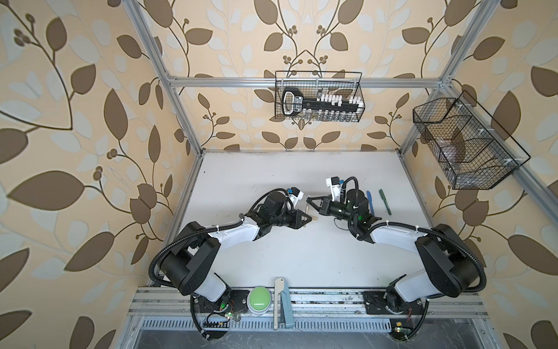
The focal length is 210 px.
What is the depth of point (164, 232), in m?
0.962
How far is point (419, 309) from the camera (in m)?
0.732
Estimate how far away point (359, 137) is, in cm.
118.7
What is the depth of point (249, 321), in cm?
71.8
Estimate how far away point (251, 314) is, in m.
0.726
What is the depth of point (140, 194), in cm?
79.0
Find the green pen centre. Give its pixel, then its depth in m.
(381, 191), 1.046 m
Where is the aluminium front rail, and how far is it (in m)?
(309, 302), 0.760 m
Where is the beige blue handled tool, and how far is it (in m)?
(281, 288), 0.750 m
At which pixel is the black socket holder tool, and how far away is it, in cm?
(293, 102), 85.0 cm
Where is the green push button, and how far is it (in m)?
(259, 299), 0.738 m
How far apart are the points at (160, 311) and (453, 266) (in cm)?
88.6
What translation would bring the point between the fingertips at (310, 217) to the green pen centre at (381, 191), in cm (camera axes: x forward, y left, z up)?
20.9, -36.9, 8.4
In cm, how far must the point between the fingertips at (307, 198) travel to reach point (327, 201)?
10.9
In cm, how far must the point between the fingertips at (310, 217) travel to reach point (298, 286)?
25.4
